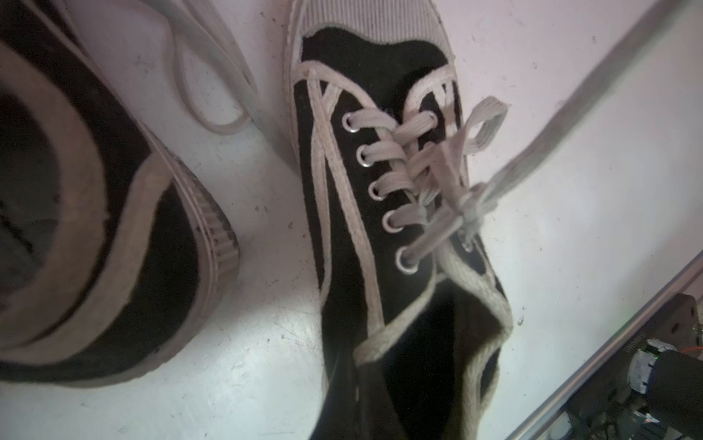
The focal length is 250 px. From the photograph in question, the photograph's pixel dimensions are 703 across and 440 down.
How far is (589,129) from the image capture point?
21.8 cm

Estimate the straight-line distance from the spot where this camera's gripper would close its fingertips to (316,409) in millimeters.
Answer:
84

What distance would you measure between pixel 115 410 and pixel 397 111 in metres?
0.193

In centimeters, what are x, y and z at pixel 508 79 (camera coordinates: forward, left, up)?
(18.7, -11.9, 9.8)

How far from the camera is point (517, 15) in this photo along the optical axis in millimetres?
187

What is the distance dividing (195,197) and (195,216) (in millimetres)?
12

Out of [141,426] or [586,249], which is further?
[586,249]

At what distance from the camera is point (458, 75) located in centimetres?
17.2

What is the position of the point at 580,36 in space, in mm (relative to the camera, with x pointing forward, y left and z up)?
(210, -195, 144)

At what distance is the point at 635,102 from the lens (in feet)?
0.776

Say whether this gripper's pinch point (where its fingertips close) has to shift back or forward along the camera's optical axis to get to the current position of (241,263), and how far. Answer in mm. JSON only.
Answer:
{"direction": "forward", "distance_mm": 39}

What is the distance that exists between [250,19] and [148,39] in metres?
0.049

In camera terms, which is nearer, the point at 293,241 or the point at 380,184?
the point at 380,184

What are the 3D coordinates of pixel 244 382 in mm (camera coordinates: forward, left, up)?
(137, 60, -86)

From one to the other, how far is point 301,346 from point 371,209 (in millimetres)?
96

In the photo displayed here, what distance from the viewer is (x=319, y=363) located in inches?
5.90

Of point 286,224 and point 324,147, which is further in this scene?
point 286,224

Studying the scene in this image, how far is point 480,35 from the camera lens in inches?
6.97

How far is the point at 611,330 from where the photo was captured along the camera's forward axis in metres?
0.239

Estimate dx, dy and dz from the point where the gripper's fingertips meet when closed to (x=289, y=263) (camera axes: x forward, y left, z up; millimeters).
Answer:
(47, 36, 25)

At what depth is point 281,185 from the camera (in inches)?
5.47

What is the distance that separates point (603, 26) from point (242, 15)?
0.302 meters

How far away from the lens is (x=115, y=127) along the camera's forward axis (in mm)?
66

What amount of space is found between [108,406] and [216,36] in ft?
0.588

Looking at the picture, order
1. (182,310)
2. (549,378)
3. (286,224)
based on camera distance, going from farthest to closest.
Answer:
(549,378)
(286,224)
(182,310)

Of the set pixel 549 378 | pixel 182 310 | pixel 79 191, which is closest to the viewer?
pixel 79 191

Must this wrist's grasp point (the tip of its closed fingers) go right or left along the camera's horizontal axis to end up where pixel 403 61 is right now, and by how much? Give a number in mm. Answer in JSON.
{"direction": "right", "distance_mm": 26}
